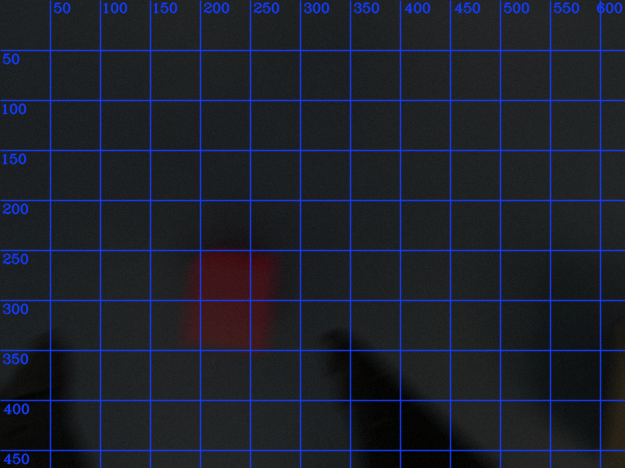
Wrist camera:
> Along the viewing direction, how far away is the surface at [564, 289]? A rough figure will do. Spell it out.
twenty-one centimetres
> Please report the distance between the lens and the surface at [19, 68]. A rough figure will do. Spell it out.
fifteen centimetres
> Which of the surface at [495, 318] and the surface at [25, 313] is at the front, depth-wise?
the surface at [25, 313]
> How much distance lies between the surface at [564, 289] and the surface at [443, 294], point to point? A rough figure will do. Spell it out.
six centimetres
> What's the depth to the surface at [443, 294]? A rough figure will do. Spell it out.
twenty centimetres
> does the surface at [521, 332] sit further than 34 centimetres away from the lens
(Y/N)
N
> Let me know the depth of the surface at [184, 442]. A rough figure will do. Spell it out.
nineteen centimetres
